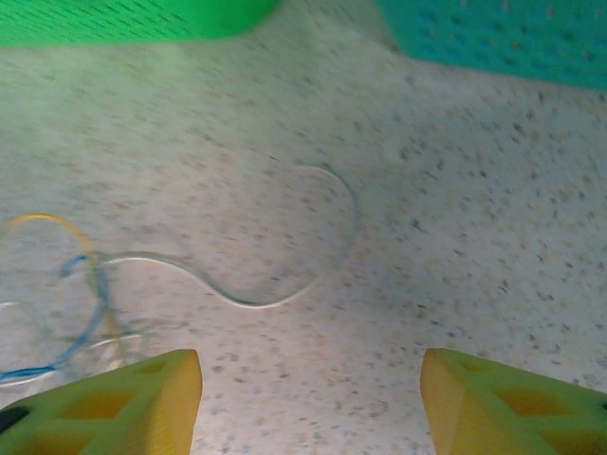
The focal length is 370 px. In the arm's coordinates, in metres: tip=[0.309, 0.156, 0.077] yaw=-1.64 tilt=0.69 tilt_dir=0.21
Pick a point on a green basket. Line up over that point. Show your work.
Green basket: at (30, 23)
Spot straight below the gripper: (345, 343)
Offset right in the picture ≈ -0.146 m
Offset up in the picture ≈ 0.154 m
Picture right, in the arm's axes = (cos(yaw), sin(yaw)) = (cos(-1.64), sin(-1.64)) = (-0.069, -0.998)
Picture up, in the arm's axes = (-sin(yaw), cos(yaw)) = (0.998, -0.069)
Move = offset right · picture right + offset up · picture up = -0.146 · (-0.069, -0.998) + 0.154 · (0.998, -0.069) = (0.164, 0.135) m
New position = tip + move = (0.309, 0.156) + (0.164, 0.135) = (0.473, 0.291) m
Length of the move = √(0.164² + 0.135²) = 0.212 m
Already lined up (within 0.02 m)? 0.212 ≥ 0.02, so no
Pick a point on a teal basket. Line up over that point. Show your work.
Teal basket: at (553, 40)
Spot straight below the gripper: (345, 343)
Offset right in the picture ≈ 0.079 m
Offset up in the picture ≈ 0.102 m
Picture right, in the arm's axes = (cos(yaw), sin(yaw)) = (cos(-1.64), sin(-1.64)) = (-0.069, -0.998)
Picture up, in the arm's axes = (-sin(yaw), cos(yaw)) = (0.998, -0.069)
Move = offset right · picture right + offset up · picture up = 0.079 · (-0.069, -0.998) + 0.102 · (0.998, -0.069) = (0.096, -0.086) m
New position = tip + move = (0.309, 0.156) + (0.096, -0.086) = (0.405, 0.070) m
Length of the move = √(0.096² + (-0.086)²) = 0.129 m
Already lined up (within 0.02 m)? 0.129 ≥ 0.02, so no
